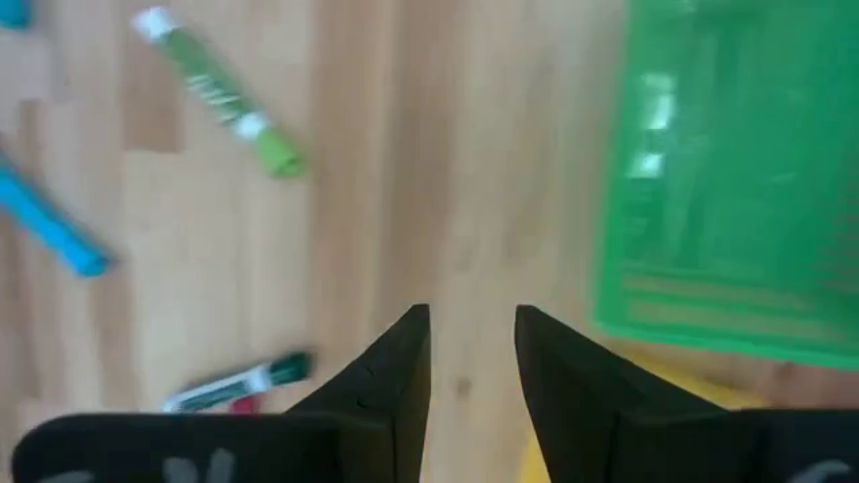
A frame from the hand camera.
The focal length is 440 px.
**Question:** Give me the in-plane correction for aiming the gripper at the green marker at pixel (210, 82). Use m. Answer in a sentence.
**Answer:** The planar move that aligns the end effector with the green marker at pixel (210, 82) is 0.135 meters left and 0.056 meters up.

**Question:** For alignment with the light-blue marker at pixel (28, 207), what lateral step should the arm take, in m? Answer in a sentence.
**Answer:** The side-to-side move that centers the gripper on the light-blue marker at pixel (28, 207) is 0.287 meters left.

**Question:** If the end effector travels 0.4 meters straight along where it's pointed, does it stop short of the light-blue marker at pixel (28, 207)?
**Answer:** no

**Question:** how far is the green marker at pixel (210, 82) in front of gripper along the direction its pointing
Use m. Answer in a sentence.
**Answer:** The remaining forward travel before the fingers are even with the green marker at pixel (210, 82) is 0.163 meters.

